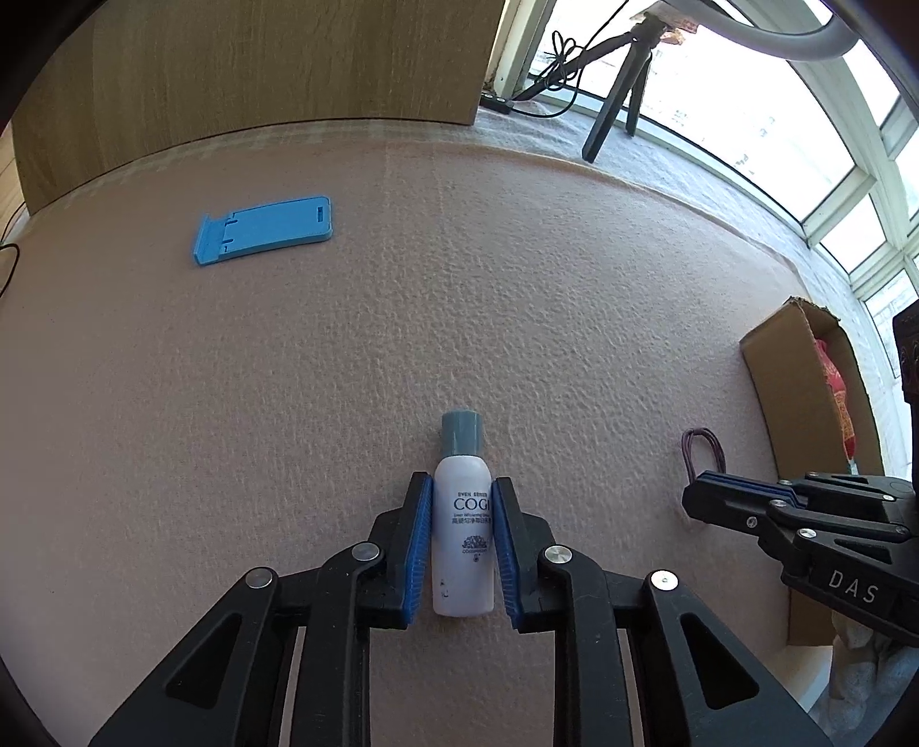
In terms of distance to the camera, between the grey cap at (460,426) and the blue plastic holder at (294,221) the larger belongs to the blue plastic holder.
